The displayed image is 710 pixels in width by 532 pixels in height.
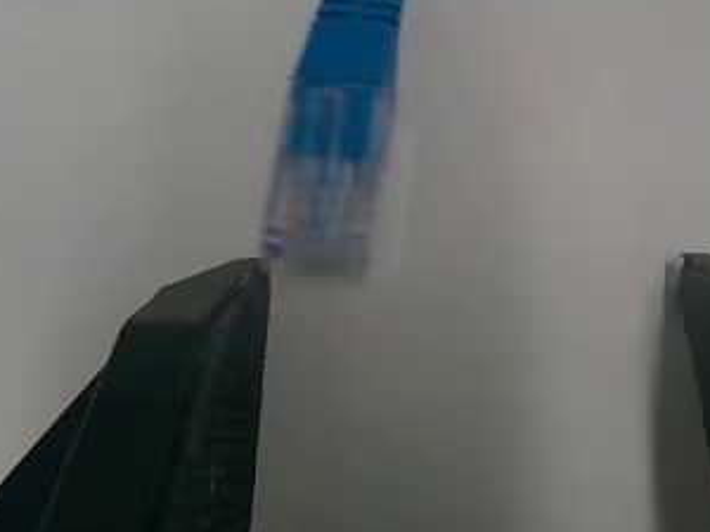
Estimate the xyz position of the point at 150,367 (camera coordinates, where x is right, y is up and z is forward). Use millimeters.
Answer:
(-16, -8, 75)

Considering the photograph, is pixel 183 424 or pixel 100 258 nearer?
pixel 183 424

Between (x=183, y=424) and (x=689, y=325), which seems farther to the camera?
(x=689, y=325)

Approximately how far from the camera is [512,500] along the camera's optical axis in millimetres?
97

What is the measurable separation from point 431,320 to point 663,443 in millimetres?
28

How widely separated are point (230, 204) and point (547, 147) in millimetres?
38

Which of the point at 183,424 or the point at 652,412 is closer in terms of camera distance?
the point at 183,424

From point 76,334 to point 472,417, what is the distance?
4.5 cm

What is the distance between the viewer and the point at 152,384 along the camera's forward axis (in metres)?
0.07

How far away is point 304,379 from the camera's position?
0.338 feet

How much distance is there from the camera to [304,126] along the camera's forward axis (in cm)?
11.1

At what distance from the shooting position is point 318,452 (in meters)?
0.10

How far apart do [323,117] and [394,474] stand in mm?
42

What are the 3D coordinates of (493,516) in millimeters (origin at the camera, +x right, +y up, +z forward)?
(14, -26, 96)

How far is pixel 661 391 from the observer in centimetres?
10.0

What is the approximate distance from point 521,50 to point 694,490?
55 millimetres

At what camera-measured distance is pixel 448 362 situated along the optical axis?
0.337ft

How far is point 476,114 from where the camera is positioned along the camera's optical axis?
4.41 inches

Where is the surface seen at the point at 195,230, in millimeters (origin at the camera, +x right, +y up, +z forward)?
(-19, 4, 110)

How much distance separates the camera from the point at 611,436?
9.8 centimetres
